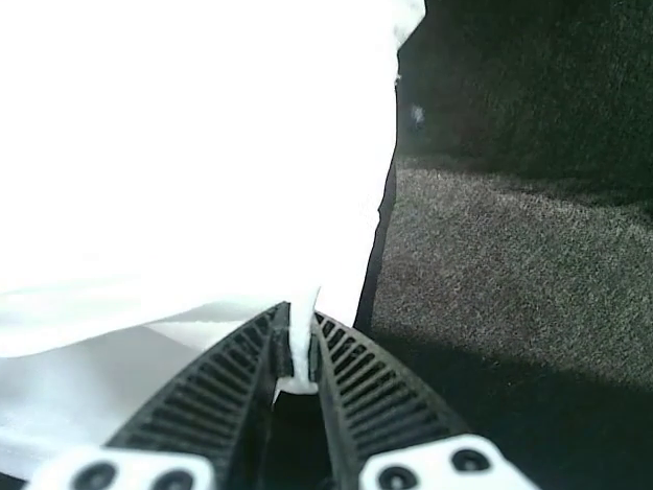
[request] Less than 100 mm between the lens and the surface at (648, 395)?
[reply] No
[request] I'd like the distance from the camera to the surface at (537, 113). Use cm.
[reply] 20.7
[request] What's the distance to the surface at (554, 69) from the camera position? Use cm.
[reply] 20.7
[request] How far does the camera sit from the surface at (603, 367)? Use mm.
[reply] 212
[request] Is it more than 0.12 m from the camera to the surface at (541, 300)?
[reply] Yes
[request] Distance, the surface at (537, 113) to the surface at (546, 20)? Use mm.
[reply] 41
